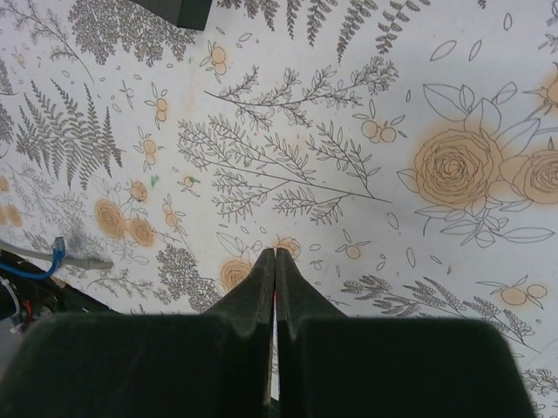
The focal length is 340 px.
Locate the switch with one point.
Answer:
(179, 10)

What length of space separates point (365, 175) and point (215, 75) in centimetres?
11.4

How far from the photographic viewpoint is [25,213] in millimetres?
388

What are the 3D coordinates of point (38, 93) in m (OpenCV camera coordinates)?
(-0.216, -0.107, 0.305)

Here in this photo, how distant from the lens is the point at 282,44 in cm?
19.3

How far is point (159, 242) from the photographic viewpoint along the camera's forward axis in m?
0.299

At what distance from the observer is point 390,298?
8.57 inches

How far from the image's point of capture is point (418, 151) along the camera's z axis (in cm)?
18.1

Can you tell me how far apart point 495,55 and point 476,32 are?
1.3 cm

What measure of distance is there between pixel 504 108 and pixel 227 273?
0.210 meters

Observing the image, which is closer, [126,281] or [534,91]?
[534,91]

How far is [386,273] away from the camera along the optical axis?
0.213 metres

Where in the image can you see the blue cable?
(58,256)

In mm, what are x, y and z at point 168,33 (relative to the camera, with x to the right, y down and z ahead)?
(-73, -118, 224)

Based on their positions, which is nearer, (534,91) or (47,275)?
(534,91)

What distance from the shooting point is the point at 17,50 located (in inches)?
11.69

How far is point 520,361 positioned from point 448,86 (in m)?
0.160

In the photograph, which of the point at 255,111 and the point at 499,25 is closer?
the point at 499,25

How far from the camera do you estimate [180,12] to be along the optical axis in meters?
0.189
